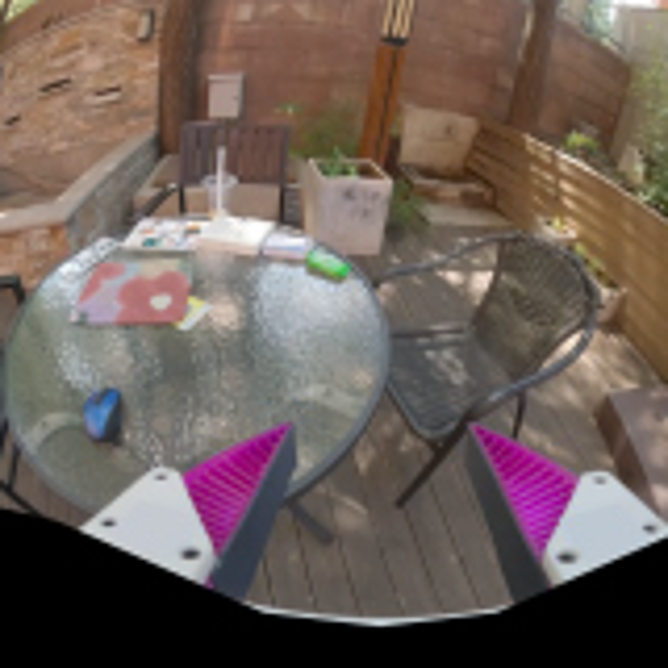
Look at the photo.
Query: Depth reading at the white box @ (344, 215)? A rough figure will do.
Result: Close to 2030 millimeters.
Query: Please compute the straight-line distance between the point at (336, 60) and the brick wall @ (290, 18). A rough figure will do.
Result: Somewhere around 652 millimeters.
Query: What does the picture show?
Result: A gripper with pink-lined fingers faces a round glass table with assorted items on it, surrounded by chairs on a wooden deck with planters, walls and a fence.
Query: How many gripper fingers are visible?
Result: There are two gripper fingers.
